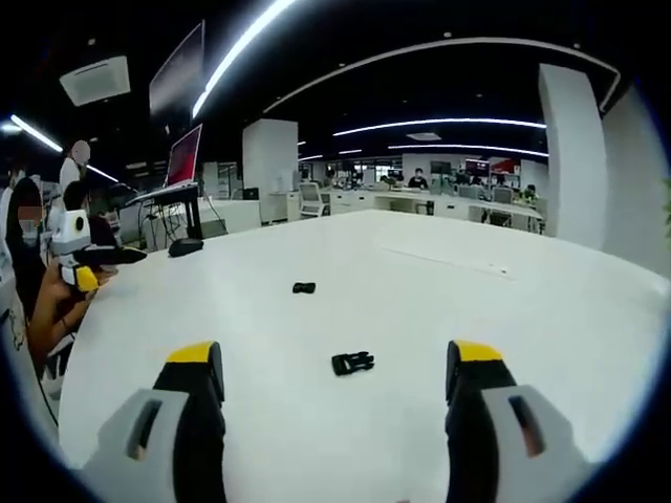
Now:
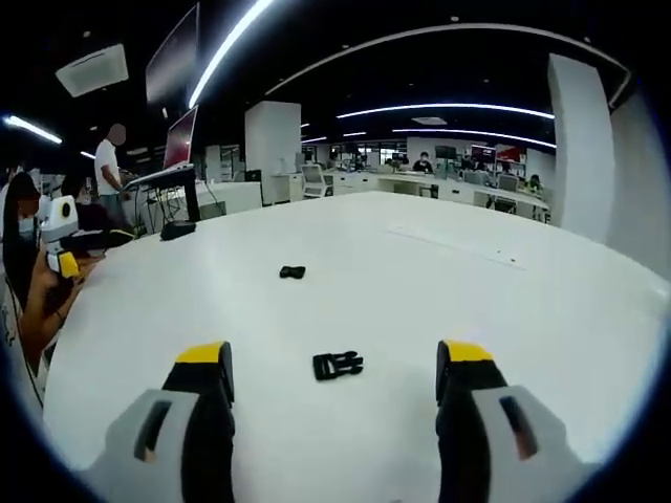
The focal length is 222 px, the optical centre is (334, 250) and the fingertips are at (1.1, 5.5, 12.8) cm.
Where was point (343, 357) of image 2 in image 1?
[357, 356]
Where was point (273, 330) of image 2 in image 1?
[291, 338]
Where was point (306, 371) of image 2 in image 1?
[326, 369]
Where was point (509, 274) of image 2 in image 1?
[506, 284]
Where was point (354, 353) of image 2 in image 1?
[366, 353]
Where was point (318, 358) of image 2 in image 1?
[336, 358]
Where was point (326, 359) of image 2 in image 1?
[343, 359]
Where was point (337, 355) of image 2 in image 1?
[351, 355]
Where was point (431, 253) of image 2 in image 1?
[430, 269]
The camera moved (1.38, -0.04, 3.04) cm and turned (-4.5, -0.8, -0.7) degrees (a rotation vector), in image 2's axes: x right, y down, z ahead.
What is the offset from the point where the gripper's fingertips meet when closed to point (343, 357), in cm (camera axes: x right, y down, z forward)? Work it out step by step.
Same point in image 1: (357, 356)
Lens distortion: small
Corrected for the turn = (357, 356) rotated by (4.5, 0.8, 0.7) degrees = (358, 336)
Shift in y = 336 - 357 = -21 px
Pixels from centre = 336 - 250 = 86 px
Depth = (focal length * move down - pixels from centre * move ahead) / shift = (222 * (-0.04) - 86 * 3.04) / (-21) = (-8.88 - 261.44) / (-21) = -270.32 / (-21) = 12.9 cm
Right of the camera ≈ 0.5 cm
Down from the camera ≈ 6.8 cm
From the fingertips = (right, down, depth) - fingertips = (0.5, 6.8, 12.9) - (1.1, 5.5, 12.8) = (-0.6, 1.3, 0.1) cm
Between the fingers? maybe
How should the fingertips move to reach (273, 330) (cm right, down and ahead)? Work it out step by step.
Same point in image 1: (291, 338)
Lens distortion: too large to triangulate
Depth by eye ≈ 17.1 cm
Right of the camera ≈ -5.1 cm
Down from the camera ≈ 6.7 cm
From the fingertips = (right, down, depth) - fingertips = (-5.1, 6.7, 17.1) - (1.1, 5.5, 12.8) = (-6.2, 1.2, 4.3) cm
Between the fingers? no
